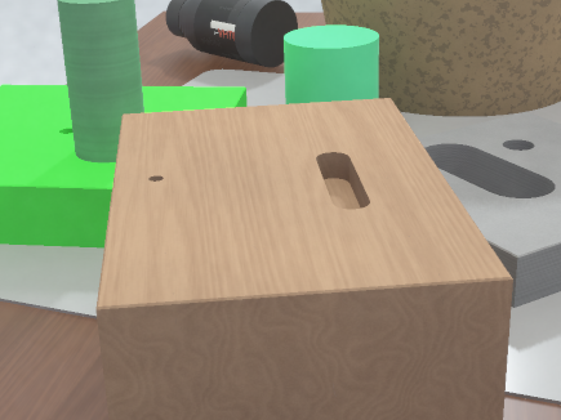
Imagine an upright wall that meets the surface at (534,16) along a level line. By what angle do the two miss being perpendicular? 81 deg
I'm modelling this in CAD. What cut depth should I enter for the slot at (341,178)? 8 mm
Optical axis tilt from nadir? 66 deg
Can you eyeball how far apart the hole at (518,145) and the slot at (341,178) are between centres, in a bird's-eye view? 186 mm
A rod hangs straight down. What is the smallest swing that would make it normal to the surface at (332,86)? 90 deg
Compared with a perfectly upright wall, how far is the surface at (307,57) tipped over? 0 deg
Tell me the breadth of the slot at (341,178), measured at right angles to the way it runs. 10 mm
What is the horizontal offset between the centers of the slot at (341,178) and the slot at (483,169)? 152 mm
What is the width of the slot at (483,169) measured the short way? 29 mm
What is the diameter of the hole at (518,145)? 14 mm
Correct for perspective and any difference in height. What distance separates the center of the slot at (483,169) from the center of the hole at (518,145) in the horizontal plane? 35 mm
